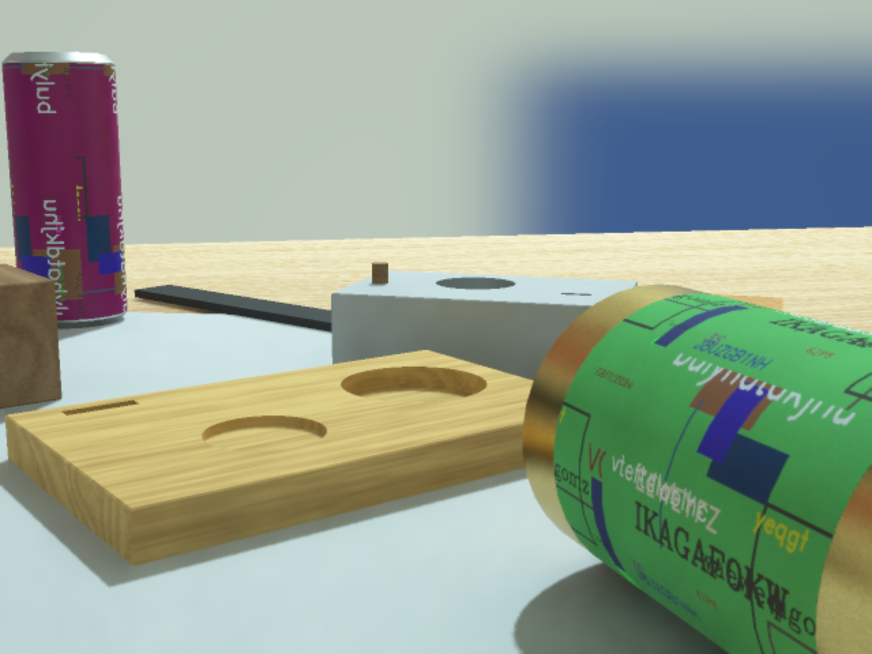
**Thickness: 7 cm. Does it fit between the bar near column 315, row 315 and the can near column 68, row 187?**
no

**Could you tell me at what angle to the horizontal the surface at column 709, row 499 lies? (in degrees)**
75

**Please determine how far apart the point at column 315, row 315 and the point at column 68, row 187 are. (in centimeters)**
13

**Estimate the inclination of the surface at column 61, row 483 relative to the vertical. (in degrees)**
0

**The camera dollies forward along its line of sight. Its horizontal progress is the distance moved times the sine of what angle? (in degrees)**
79

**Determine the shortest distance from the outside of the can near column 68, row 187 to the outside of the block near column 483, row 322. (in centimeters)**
14

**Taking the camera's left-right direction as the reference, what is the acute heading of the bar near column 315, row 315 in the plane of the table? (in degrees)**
39

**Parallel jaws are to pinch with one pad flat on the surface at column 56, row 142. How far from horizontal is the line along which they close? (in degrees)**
0

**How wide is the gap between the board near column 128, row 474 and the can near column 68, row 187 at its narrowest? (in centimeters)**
19

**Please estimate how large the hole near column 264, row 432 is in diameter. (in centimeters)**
4

